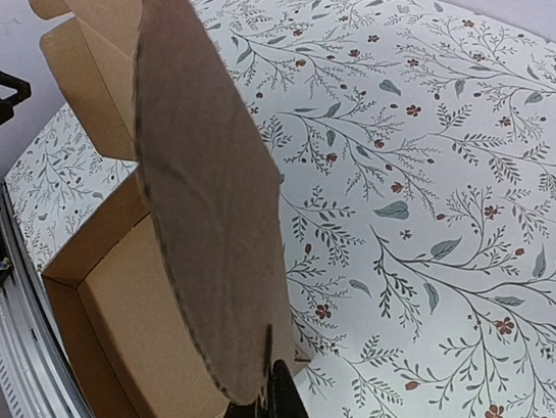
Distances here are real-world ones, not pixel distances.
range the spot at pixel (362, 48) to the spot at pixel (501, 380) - 415 millimeters
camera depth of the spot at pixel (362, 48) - 425 millimeters
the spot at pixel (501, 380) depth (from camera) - 224 millimeters
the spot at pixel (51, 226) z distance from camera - 458 millimeters
